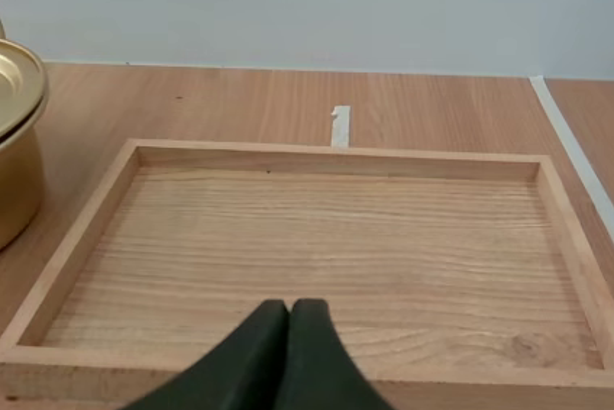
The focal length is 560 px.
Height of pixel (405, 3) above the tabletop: 5.9 cm
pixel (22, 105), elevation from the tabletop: 7.3 cm
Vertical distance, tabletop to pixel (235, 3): 5.5 cm
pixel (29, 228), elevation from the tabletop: 0.0 cm
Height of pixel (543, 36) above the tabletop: 3.6 cm
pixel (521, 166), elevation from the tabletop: 1.9 cm
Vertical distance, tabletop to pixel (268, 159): 1.7 cm
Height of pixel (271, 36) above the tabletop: 2.9 cm
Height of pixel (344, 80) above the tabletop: 0.0 cm
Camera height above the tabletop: 21.6 cm
